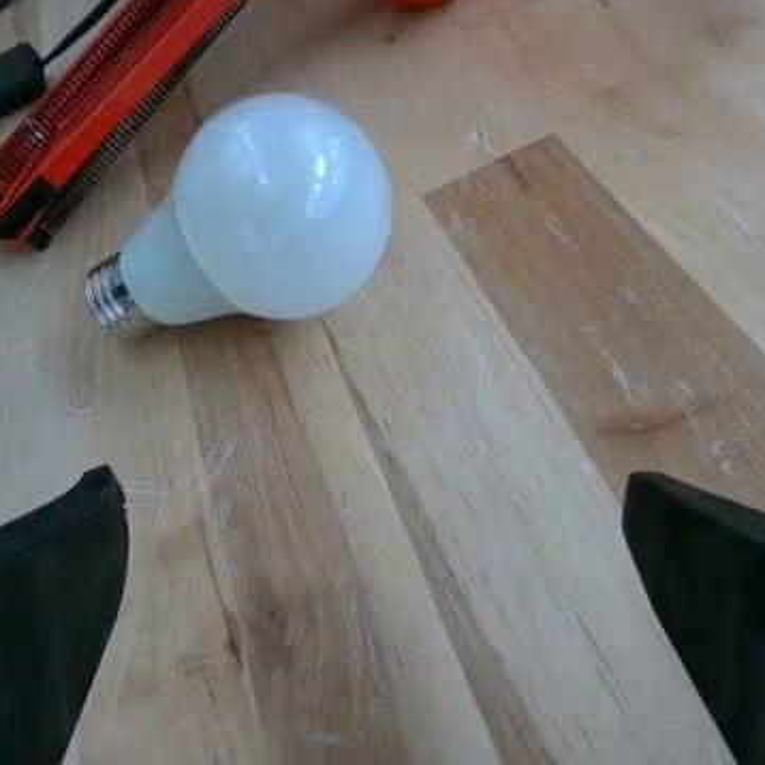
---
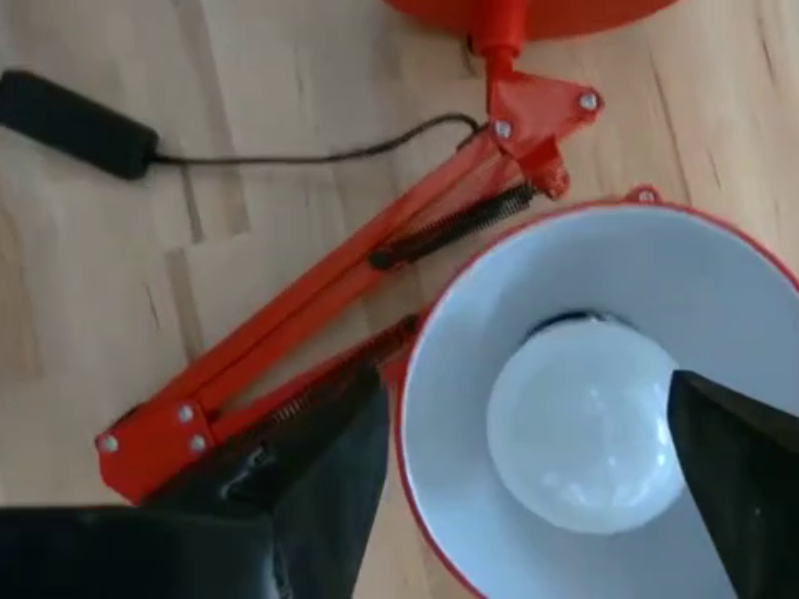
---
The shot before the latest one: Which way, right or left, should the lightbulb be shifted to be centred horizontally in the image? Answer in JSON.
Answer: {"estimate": "right"}
